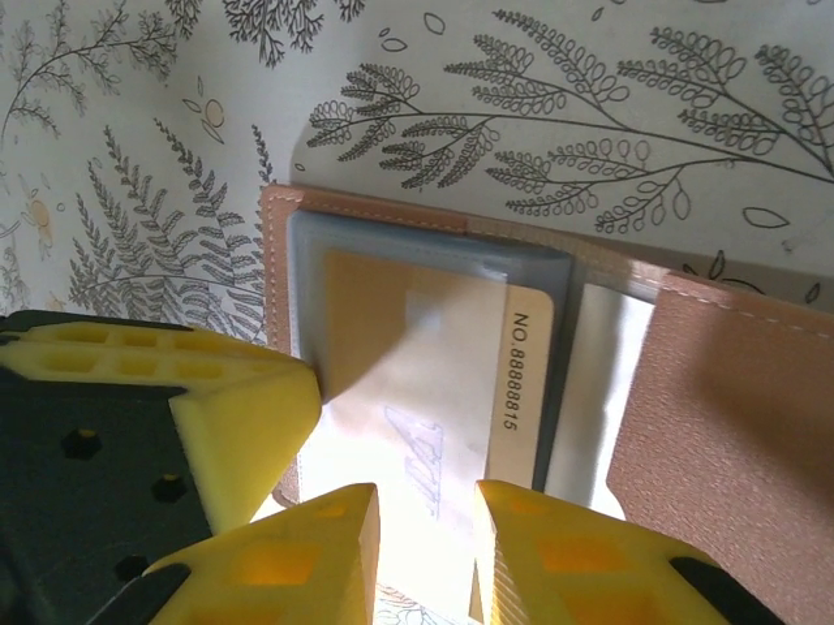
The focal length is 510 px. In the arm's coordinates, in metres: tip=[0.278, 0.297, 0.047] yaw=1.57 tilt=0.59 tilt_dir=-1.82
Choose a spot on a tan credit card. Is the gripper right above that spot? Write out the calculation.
Tan credit card: at (430, 365)
Going straight down, the gripper lands at: (477, 452)
Offset right in the picture: about -0.011 m
Offset up in the picture: about 0.018 m
Picture right, in the arm's axes = (cos(yaw), sin(yaw)) = (cos(1.57), sin(1.57)) = (0.001, 1.000)
Picture up, in the arm's axes = (-sin(yaw), cos(yaw)) = (-1.000, 0.001)
Move = offset right * picture right + offset up * picture up = -0.011 * (0.001, 1.000) + 0.018 * (-1.000, 0.001) = (-0.018, -0.011) m
Target = tip + move = (0.278, 0.297) + (-0.018, -0.011) = (0.260, 0.286) m
Distance to move = sqrt((-0.018)^2 + (-0.011)^2) = 0.021 m
Lined up (within 0.02 m)? 0.021 >= 0.02, so no
